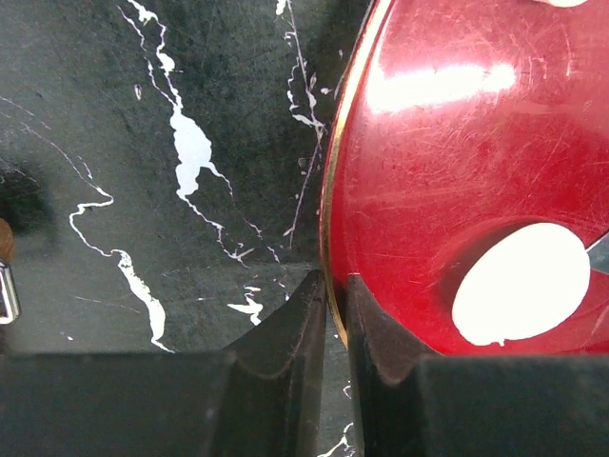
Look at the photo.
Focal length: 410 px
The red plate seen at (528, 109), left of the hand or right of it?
right
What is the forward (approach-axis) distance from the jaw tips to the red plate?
That'd be 3.1 cm.
